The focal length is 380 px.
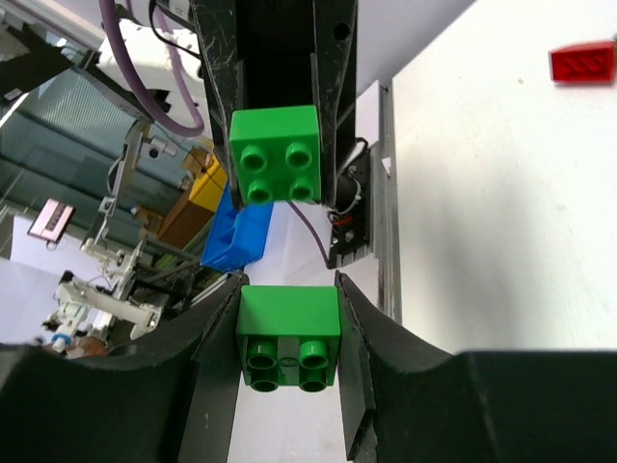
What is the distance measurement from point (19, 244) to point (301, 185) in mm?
4099

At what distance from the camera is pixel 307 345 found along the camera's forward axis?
122 millimetres

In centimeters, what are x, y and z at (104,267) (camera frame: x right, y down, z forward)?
(-152.0, 22.7, 279.1)

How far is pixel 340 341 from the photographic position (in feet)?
0.406

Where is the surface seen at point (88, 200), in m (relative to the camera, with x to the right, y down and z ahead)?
(-2.703, -0.454, 4.588)

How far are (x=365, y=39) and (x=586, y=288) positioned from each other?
62.1 cm

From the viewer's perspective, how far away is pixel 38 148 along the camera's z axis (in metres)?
4.202

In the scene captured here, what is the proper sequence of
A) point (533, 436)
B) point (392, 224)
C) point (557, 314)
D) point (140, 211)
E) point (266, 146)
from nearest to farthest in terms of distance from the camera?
point (533, 436) < point (266, 146) < point (557, 314) < point (392, 224) < point (140, 211)

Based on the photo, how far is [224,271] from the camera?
1021 mm

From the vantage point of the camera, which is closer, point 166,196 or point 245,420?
point 245,420

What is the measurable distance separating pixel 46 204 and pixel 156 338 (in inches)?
136.81

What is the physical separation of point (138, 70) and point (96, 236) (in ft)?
8.986

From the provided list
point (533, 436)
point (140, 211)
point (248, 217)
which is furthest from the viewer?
point (140, 211)

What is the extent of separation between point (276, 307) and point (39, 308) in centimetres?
419.9

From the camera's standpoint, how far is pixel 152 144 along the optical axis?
92.7 centimetres

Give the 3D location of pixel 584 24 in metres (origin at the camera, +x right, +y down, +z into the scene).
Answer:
(0.311, -0.240, 0.422)

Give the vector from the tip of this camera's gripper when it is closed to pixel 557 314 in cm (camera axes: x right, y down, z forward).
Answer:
(21.9, 5.0, 17.0)

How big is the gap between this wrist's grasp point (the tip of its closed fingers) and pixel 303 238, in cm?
63.4

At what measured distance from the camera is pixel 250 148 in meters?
0.132

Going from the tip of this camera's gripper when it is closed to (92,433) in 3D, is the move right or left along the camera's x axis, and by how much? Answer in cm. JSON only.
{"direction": "left", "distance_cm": 2.2}

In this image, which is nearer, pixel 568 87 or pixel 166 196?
pixel 568 87

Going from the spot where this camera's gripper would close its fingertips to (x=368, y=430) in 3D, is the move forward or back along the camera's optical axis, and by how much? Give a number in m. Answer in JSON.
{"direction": "back", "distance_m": 0.071}

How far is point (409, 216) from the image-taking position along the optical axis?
0.537 m

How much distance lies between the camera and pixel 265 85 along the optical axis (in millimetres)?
208

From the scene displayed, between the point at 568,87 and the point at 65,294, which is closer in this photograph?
the point at 568,87

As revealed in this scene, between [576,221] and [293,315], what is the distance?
32.9 centimetres

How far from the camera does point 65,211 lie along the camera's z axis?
9.696ft
